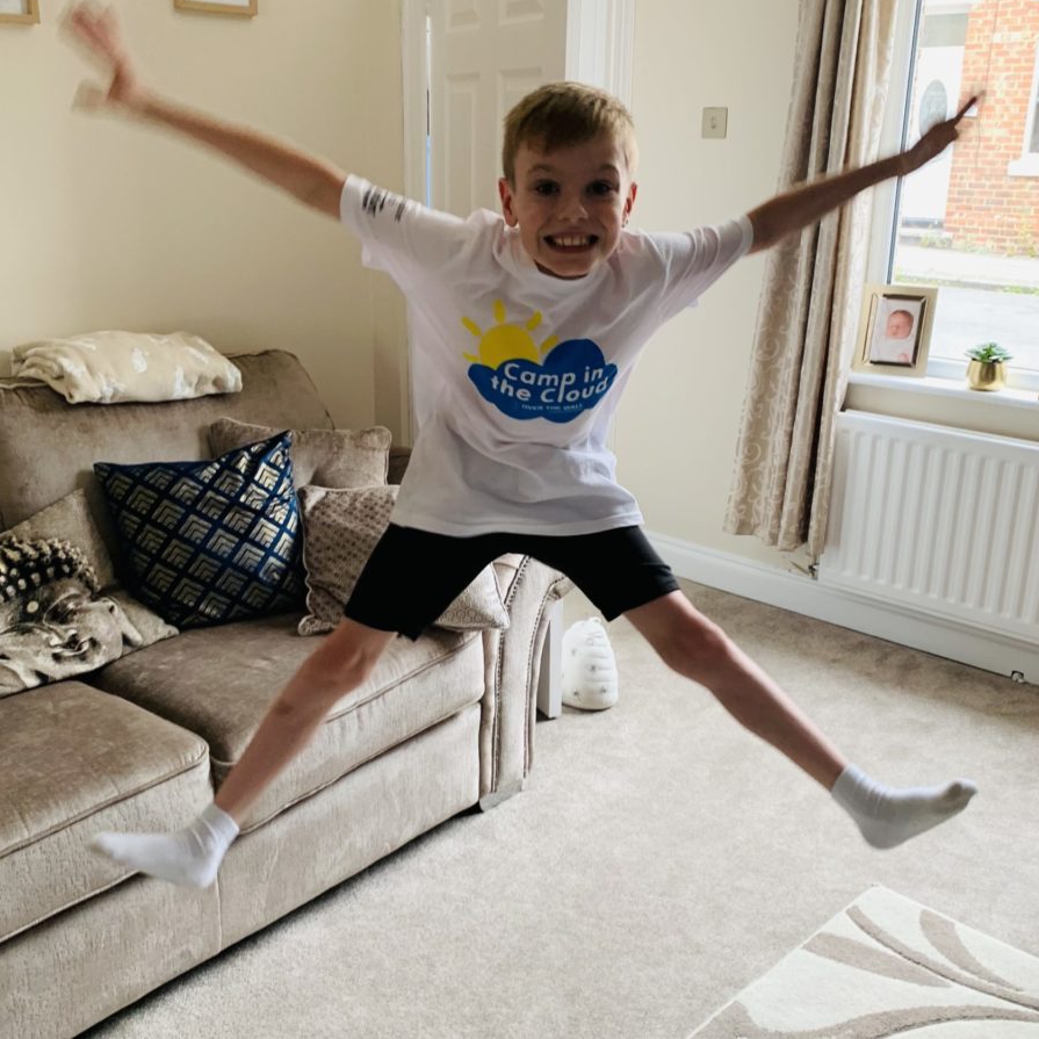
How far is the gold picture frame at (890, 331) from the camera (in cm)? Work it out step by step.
Edge pixels: (901, 286), (888, 373)
Real size: about 28.3 cm
Size in pixels = sqrt((901 - 888)^2 + (373 - 286)^2) = 88 px
Focal length: about 1130 px
Depth = focal length * real size / size in pixels = 1130 * 28.3 / 88 = 363.4 cm
